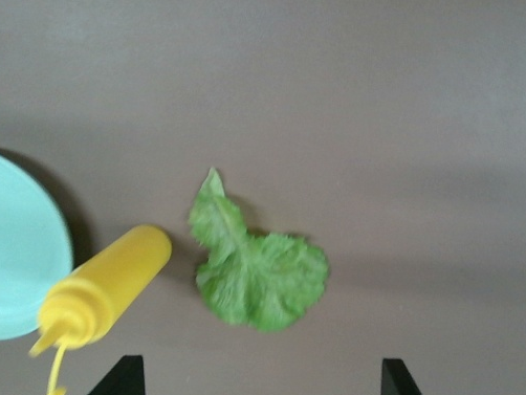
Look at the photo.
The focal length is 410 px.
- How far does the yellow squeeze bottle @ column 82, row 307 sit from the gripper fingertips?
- It's 6.1in.
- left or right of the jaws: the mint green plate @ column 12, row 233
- Left, that's it.
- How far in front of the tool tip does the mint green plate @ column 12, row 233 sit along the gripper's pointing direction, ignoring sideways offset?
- Estimated 9.4in.
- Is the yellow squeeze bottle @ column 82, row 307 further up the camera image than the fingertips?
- Yes.
